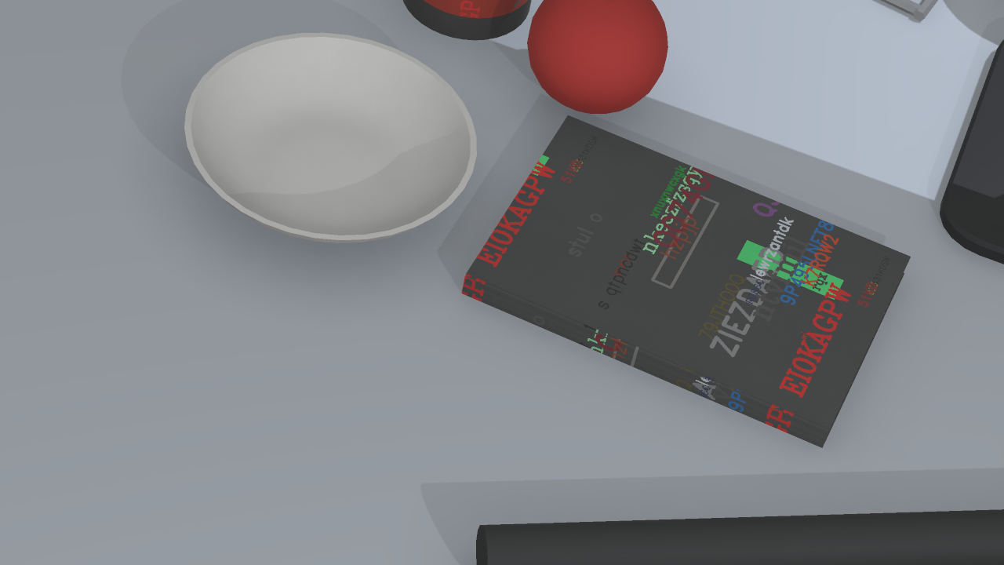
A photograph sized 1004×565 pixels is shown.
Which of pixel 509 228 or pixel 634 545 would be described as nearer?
pixel 634 545

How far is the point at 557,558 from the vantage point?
1.100m

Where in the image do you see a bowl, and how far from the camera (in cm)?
(330, 137), 127.1 cm

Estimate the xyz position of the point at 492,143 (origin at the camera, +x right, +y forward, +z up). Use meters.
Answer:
(-0.005, 1.290, 0.067)

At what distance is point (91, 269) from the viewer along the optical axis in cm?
119.8

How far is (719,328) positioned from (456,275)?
124mm

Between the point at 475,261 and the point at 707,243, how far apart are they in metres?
0.113

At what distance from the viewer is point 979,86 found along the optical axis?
137.0 cm

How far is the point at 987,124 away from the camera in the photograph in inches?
52.62

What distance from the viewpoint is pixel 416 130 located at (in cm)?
127.5

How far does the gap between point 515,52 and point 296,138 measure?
0.133 meters

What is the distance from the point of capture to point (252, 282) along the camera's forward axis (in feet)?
3.960

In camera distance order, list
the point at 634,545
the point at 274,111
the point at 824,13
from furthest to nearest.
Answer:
1. the point at 824,13
2. the point at 274,111
3. the point at 634,545

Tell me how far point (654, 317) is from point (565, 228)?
0.210ft

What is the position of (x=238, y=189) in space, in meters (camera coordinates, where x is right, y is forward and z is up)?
(-0.122, 1.232, 0.043)

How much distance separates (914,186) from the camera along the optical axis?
131.3 cm

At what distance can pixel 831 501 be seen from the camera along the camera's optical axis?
3.838ft

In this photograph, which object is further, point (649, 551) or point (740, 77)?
point (740, 77)
